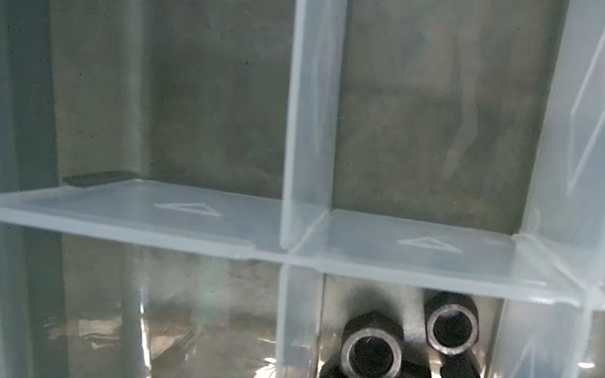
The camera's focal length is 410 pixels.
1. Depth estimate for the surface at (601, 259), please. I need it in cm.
Around 7.0 centimeters
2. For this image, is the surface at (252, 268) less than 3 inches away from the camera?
No
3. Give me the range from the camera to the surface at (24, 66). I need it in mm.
Around 115 millimeters
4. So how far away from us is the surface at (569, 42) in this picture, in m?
Around 0.111 meters
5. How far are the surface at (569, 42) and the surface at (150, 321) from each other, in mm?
Around 160 millimeters
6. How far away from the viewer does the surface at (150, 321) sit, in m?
Around 0.158 meters
